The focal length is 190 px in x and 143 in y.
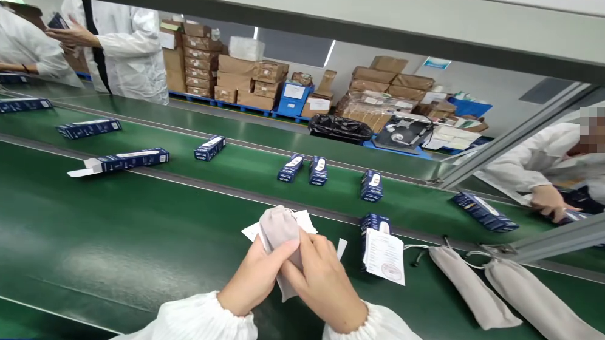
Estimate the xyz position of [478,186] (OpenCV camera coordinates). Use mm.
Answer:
(827, 112, 1074)

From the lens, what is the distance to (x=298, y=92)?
10.516 ft

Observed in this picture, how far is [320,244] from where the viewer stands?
26.6cm

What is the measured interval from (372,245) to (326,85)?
13.214 ft

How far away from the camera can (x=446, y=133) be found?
393.9 cm

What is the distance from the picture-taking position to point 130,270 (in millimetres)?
258

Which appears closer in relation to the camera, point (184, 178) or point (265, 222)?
point (265, 222)

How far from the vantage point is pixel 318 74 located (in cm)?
374.9

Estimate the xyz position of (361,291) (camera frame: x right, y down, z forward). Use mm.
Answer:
(117, 328, 388)

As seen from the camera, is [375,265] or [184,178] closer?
[375,265]

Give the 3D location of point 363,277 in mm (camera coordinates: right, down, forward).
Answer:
(127, 306, 414)

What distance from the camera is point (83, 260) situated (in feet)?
0.807

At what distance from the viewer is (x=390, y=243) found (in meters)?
0.424

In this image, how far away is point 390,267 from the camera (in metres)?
0.368

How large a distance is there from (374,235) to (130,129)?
0.979 meters

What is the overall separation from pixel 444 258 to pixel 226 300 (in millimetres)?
465

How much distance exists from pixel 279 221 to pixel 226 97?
3636mm

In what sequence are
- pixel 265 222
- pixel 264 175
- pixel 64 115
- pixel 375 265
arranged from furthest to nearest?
pixel 64 115, pixel 264 175, pixel 375 265, pixel 265 222

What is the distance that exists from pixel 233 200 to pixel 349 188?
0.405 m

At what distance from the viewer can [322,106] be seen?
3.375m

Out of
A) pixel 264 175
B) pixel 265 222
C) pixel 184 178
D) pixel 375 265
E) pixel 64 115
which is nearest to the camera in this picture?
pixel 265 222

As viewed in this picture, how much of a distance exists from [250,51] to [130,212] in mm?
3461

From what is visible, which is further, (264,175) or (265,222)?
(264,175)
